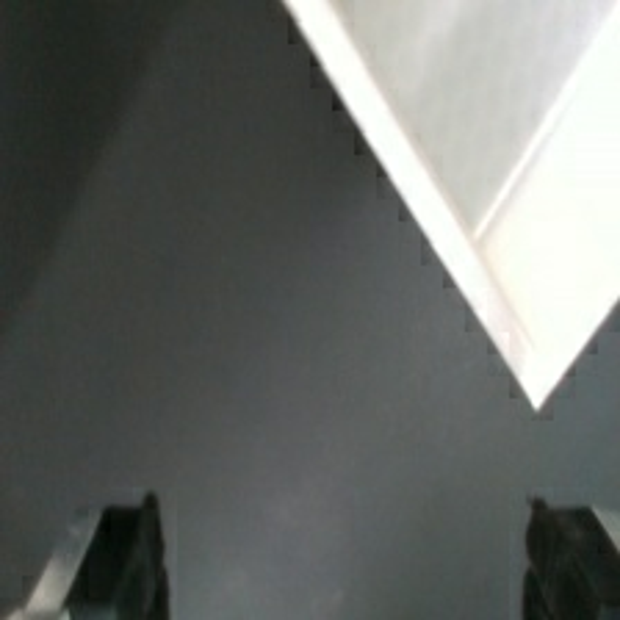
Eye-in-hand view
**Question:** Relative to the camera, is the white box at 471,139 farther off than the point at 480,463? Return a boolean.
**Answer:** false

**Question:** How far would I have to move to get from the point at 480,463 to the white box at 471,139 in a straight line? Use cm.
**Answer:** 6.5 centimeters

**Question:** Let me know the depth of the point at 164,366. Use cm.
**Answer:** 13.7 centimeters

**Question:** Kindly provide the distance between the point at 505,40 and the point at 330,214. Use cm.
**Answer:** 5.2 centimeters

